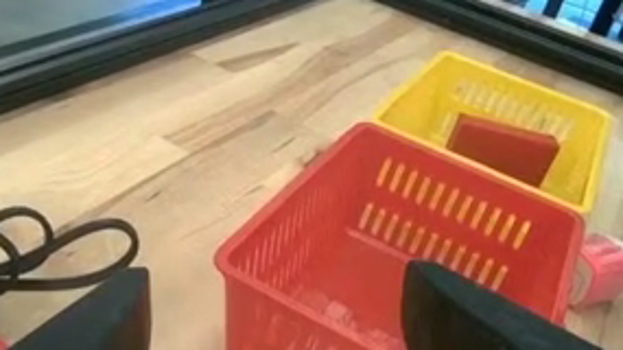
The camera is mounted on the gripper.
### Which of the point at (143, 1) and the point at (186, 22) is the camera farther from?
The point at (143, 1)

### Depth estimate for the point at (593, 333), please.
0.367 meters

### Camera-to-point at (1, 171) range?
0.348 meters

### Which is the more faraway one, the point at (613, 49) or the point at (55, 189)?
The point at (613, 49)

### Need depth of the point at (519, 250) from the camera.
0.352 meters

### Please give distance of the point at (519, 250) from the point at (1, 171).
0.260 meters

